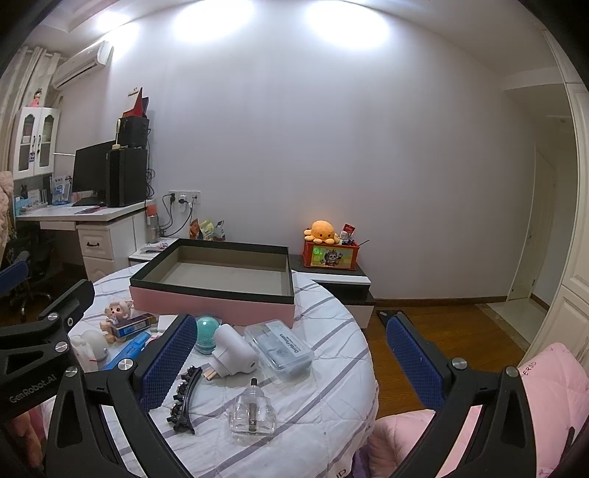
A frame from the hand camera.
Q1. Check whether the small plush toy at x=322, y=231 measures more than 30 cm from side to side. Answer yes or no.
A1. no

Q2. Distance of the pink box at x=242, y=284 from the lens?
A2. about 45.7 cm

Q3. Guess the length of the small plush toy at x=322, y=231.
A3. about 19.2 cm

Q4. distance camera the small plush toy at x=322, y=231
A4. about 132.4 cm

